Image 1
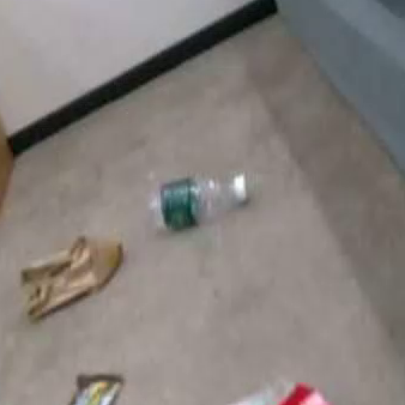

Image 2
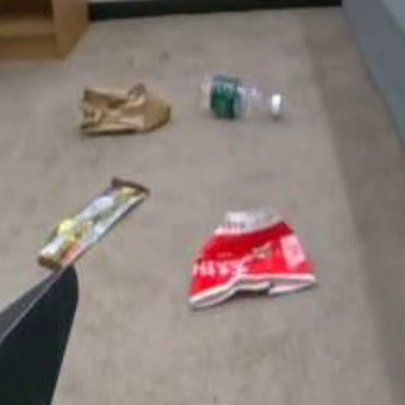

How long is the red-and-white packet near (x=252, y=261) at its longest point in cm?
14.8 centimetres
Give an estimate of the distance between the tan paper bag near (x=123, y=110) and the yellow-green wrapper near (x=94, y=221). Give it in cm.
29.9 centimetres
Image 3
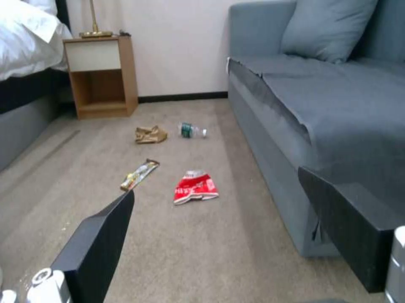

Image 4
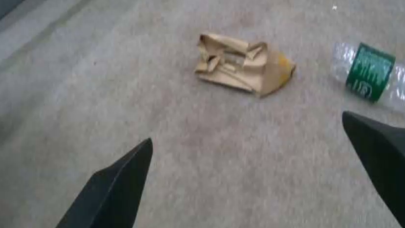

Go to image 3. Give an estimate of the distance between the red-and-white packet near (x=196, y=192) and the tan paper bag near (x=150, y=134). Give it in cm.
51.4 centimetres
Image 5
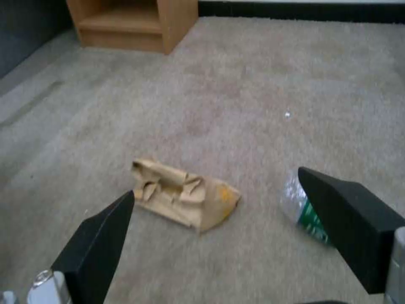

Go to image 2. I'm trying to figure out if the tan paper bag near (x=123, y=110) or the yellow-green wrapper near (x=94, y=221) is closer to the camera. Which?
The yellow-green wrapper
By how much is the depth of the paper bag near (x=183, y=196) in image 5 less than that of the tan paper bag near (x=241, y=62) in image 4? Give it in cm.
10.8 centimetres
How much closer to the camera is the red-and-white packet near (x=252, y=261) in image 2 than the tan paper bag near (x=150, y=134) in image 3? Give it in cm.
38.9 centimetres
